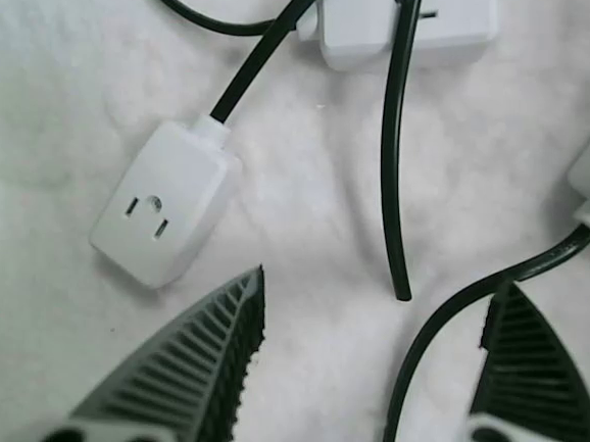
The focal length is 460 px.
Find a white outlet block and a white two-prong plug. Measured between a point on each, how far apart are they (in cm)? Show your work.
White outlet block: pixel (353, 18), depth ≈ 11.7 cm
White two-prong plug: pixel (164, 207), depth ≈ 12.7 cm
Offset across the image ≈ 6.9 cm
Depth offset = 12.7 - 11.7 = 1.0 cm
Total distance = √(offset across the image² + depth offset²) = √(6.9² + 1.0²) = 7.0 cm
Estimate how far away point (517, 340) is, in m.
0.091
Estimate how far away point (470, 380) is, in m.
0.135
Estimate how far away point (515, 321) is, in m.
0.095
